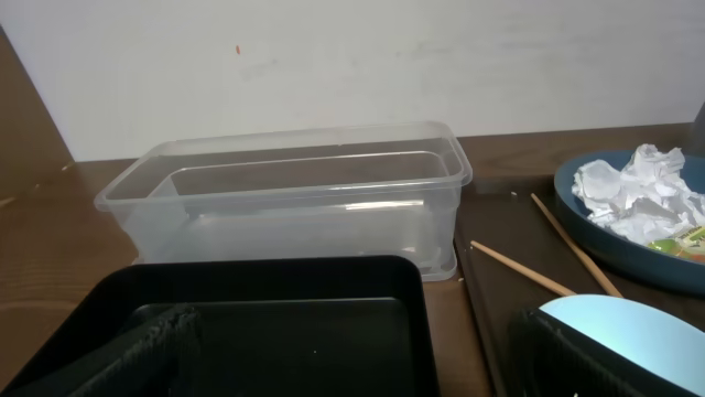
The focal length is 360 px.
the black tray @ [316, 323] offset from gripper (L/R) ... 31 millimeters left
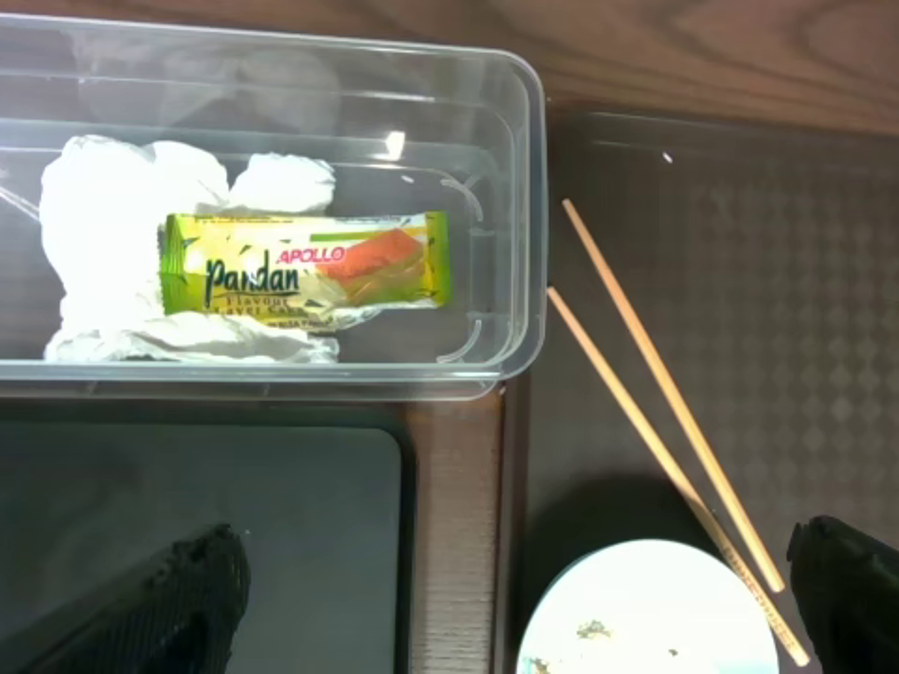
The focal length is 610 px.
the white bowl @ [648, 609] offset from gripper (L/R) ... 68 millimeters right
